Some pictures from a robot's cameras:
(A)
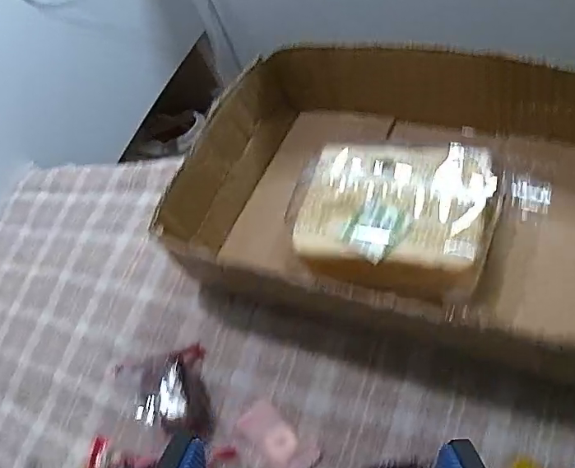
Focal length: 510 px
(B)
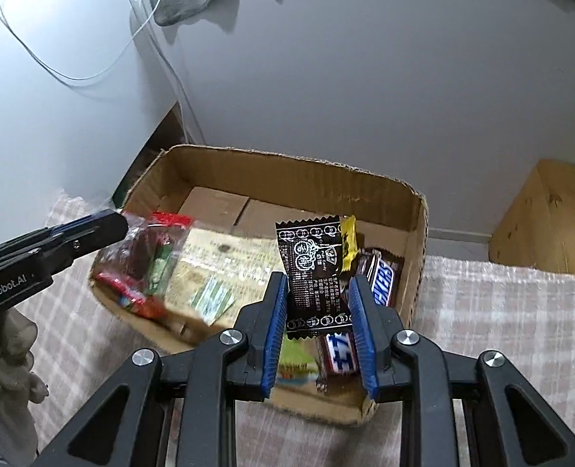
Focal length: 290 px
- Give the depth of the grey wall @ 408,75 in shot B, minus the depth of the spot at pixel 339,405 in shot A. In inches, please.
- 8.6 inches
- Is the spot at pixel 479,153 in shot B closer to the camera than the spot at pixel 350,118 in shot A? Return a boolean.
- False
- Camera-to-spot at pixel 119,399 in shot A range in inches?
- 12.1 inches
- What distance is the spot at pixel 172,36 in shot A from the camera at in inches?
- 29.9 inches
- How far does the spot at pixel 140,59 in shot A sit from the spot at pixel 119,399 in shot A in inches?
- 21.9 inches
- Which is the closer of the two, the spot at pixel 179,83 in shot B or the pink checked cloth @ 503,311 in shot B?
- The pink checked cloth @ 503,311 in shot B
